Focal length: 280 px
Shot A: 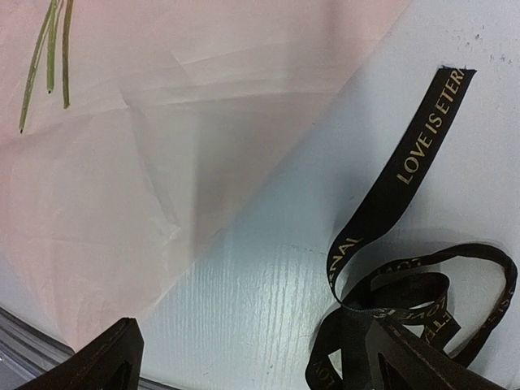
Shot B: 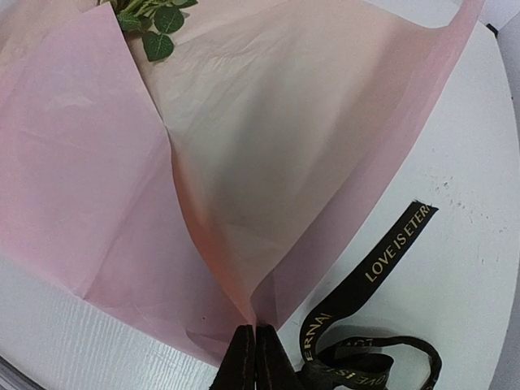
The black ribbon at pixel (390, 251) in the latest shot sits 209 millimetres from the camera.
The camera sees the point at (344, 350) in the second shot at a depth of 175 millimetres.
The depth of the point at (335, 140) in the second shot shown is 213 millimetres.
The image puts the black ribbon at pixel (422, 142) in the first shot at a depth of 151 millimetres.
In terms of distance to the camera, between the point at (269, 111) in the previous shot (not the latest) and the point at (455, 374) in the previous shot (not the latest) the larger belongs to the point at (269, 111) in the previous shot (not the latest).
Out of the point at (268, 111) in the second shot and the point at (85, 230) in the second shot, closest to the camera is the point at (85, 230) in the second shot.
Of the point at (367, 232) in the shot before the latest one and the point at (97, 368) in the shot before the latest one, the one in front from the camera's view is the point at (97, 368) in the shot before the latest one.
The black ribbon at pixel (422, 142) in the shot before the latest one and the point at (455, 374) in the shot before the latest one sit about 140 millimetres from each other.
